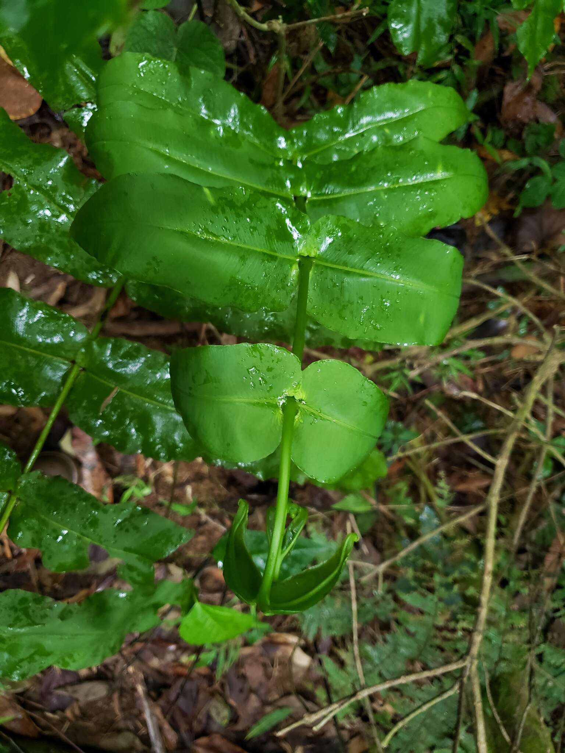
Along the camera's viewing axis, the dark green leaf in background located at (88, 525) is 17.7 inches out.
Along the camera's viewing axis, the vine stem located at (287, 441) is 14.2 inches out.
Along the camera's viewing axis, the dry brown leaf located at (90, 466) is 23.8 inches out.
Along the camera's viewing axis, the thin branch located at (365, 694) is 19.9 inches out.
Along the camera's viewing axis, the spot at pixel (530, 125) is 24.2 inches out.
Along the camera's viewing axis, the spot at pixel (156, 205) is 13.9 inches out.
